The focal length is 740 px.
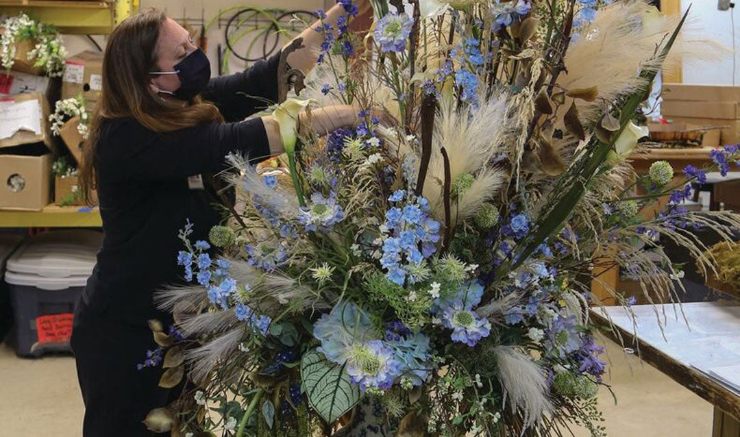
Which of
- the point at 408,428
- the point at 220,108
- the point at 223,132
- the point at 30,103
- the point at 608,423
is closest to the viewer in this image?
the point at 408,428

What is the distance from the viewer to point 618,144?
2.87 feet

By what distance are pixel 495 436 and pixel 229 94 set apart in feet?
4.47

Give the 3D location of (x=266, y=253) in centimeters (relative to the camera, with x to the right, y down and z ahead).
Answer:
(-13, 4, 92)

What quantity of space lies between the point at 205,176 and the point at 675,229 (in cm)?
95

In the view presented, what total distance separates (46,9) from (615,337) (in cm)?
337

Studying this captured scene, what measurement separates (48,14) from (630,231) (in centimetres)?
346

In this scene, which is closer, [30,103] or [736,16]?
[30,103]

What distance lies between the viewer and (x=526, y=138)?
2.74 ft

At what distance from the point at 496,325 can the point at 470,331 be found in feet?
0.30

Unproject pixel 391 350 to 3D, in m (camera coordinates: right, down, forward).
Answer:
(0.02, 0.15, 0.82)

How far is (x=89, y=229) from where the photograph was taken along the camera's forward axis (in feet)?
13.3

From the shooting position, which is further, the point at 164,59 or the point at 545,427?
the point at 164,59

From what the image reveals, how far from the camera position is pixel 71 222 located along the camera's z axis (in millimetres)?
3514

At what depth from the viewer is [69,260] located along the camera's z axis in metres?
3.55

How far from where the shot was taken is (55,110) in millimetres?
3691

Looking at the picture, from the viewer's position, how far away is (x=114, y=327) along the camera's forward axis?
167cm

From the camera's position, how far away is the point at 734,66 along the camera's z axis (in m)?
5.30

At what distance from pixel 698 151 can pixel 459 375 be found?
3157mm

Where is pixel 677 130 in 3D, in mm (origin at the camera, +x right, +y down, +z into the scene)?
(1563, -448, 3760)

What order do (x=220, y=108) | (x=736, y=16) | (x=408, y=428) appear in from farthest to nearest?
(x=736, y=16)
(x=220, y=108)
(x=408, y=428)

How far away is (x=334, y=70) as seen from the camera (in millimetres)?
965
